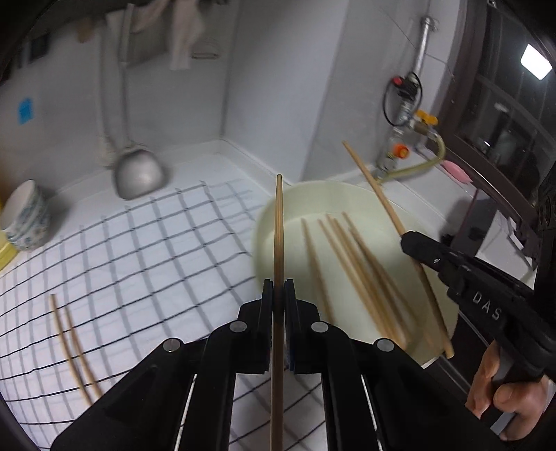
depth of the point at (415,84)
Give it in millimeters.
309

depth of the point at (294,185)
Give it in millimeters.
293

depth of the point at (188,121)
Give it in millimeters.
395

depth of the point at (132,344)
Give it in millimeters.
174

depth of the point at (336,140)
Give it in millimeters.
336

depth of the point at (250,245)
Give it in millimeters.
306

